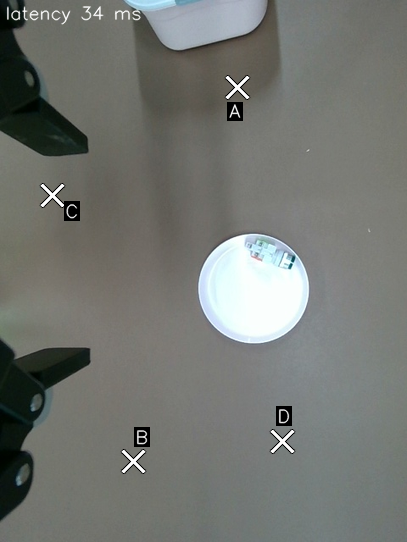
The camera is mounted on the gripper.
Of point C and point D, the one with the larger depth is point C.
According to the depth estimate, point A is 57.3 cm from the camera.
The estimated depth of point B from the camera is 60.8 cm.
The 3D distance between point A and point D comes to 61.9 cm.
